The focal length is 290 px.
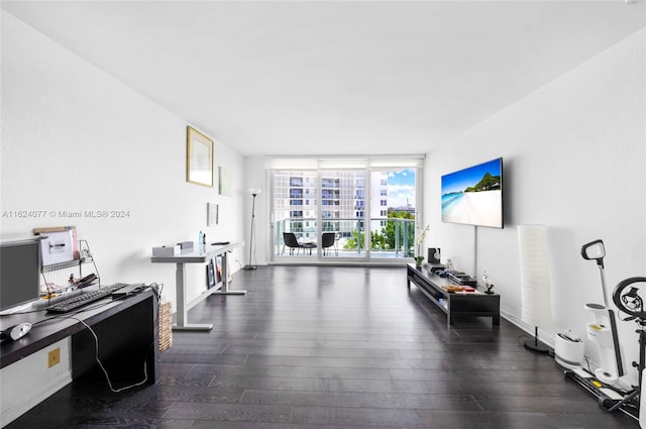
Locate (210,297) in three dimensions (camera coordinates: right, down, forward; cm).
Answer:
(-162, 119, 411)

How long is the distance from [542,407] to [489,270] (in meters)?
1.93

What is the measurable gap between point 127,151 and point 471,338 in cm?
375

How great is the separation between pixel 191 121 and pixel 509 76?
3.57 m

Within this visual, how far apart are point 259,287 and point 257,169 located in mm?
2794

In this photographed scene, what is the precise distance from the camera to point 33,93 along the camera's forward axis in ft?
6.00

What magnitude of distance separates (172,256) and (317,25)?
8.08ft

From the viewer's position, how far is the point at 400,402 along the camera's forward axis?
1.87 meters

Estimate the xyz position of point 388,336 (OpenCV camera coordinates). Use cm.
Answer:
(64, 121, 282)

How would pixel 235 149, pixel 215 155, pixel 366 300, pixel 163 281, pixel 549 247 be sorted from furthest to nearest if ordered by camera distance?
pixel 235 149 > pixel 215 155 > pixel 366 300 > pixel 163 281 > pixel 549 247

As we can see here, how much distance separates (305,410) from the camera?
5.88 feet

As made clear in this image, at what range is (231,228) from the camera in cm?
555

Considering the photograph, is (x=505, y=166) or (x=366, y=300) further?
(x=366, y=300)

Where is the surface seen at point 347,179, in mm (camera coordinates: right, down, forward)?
(558, -797, 6441)

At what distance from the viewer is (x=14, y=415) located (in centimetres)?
171

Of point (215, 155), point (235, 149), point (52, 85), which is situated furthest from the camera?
point (235, 149)

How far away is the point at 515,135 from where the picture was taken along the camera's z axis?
10.2ft

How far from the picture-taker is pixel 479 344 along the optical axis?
2664mm

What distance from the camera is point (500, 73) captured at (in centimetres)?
243

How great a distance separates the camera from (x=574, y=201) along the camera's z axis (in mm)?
2375

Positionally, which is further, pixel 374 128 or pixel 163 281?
pixel 374 128

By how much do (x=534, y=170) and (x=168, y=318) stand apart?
379 centimetres

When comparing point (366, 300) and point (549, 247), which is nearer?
point (549, 247)
